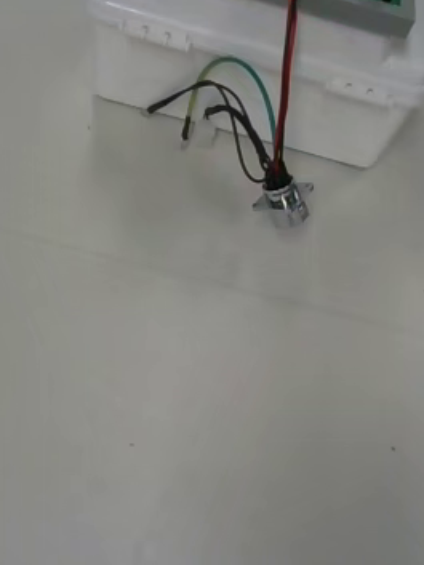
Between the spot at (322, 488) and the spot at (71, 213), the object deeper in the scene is the spot at (71, 213).
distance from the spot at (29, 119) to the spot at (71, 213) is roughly 9.1 centimetres
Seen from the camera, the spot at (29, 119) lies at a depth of 47.5 centimetres.
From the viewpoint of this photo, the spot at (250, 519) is 36.7 centimetres away.
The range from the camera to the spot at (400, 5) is 38.7 centimetres.
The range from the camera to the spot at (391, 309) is 45.2 centimetres.
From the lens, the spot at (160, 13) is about 40.2 centimetres away.
